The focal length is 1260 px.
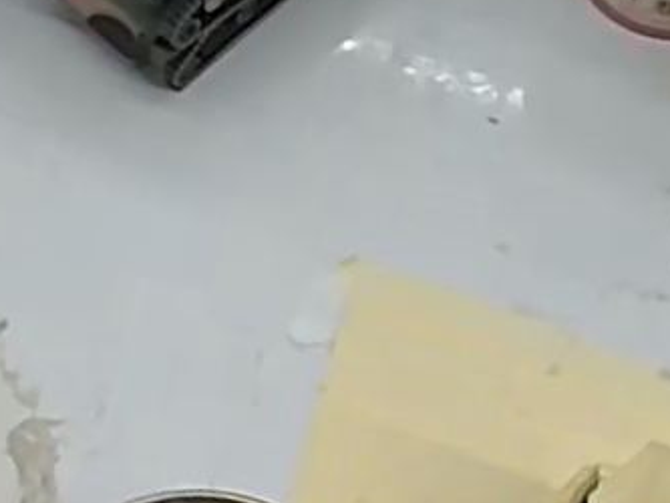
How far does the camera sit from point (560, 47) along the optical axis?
34.5cm

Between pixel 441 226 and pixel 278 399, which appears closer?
pixel 278 399

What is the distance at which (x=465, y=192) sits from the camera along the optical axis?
32.0cm

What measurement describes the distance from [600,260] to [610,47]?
2.58 inches

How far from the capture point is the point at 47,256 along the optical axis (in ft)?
0.976

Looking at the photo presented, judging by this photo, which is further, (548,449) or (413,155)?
(413,155)

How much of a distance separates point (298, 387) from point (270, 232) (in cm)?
4.1

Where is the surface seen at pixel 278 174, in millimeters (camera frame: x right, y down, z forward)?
(-14, -20, 316)

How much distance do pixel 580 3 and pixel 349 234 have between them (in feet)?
0.332

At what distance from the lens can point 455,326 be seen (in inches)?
11.88

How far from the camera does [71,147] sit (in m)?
0.313

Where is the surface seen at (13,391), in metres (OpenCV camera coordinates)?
(-0.073, 0.032, 0.279)

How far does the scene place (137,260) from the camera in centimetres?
30.0

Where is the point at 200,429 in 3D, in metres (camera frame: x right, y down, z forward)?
(-0.030, 0.040, 0.280)

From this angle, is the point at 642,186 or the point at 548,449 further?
the point at 642,186

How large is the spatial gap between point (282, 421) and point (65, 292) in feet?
0.196

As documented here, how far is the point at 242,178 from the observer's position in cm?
31.4

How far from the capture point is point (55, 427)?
276 mm

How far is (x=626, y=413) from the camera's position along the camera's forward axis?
296mm

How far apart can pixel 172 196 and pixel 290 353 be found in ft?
0.167

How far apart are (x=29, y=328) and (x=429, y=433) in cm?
9.5
